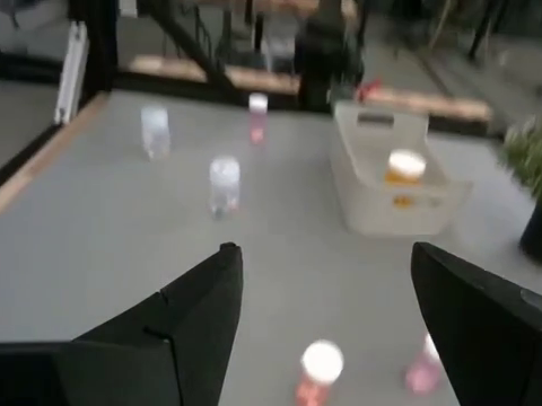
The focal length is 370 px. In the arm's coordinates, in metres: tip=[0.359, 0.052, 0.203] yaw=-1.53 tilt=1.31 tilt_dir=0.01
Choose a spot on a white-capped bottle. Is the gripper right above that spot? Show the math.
White-capped bottle: pixel (321, 367)
Spot straight below the gripper: below the picture
Offset right in the picture ≈ 0.021 m
Offset up in the picture ≈ 0.048 m
Picture right, in the arm's axes = (cos(yaw), sin(yaw)) = (cos(-1.53), sin(-1.53)) = (0.041, -0.999)
Picture up, in the arm's axes = (-sin(yaw), cos(yaw)) = (0.999, 0.041)
Move = offset right × picture right + offset up × picture up = 0.021 × (0.041, -0.999) + 0.048 × (0.999, 0.041) = (0.049, -0.019) m
Target = tip + move = (0.359, 0.052) + (0.049, -0.019) = (0.408, 0.033) m
Length of the move = √(0.049² + (-0.019)²) = 0.053 m
Lined up (within 0.02 m)? 0.053 ≥ 0.02, so no
